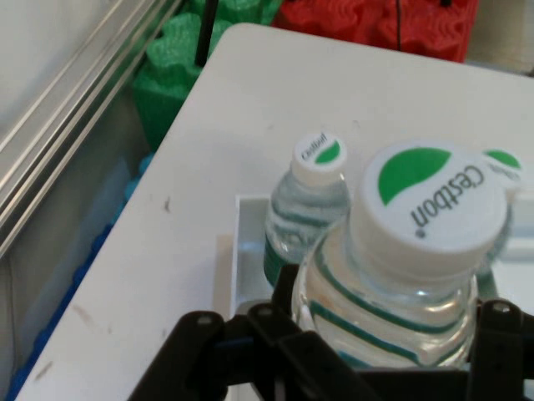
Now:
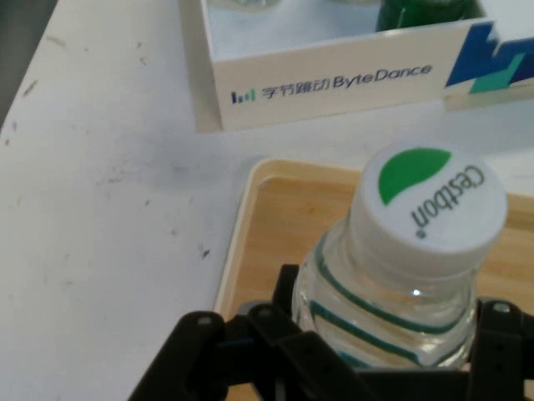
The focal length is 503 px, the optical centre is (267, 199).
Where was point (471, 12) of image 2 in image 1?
out of view
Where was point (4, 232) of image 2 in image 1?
out of view
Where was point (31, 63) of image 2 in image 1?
[49, 342]
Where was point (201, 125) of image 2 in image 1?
out of view
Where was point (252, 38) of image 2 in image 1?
hidden
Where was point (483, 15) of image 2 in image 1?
out of view
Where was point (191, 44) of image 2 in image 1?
hidden
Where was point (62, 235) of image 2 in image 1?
out of view
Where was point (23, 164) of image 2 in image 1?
out of view
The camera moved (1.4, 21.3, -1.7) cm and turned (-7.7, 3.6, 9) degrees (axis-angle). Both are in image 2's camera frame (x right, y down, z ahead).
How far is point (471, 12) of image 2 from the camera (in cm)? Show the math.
In image 1: out of view, so can't triangulate
Depth by eye ≈ 36.5 cm
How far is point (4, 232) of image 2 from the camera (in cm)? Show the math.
In image 1: out of view, so can't triangulate
Depth by eye ≈ 37.5 cm
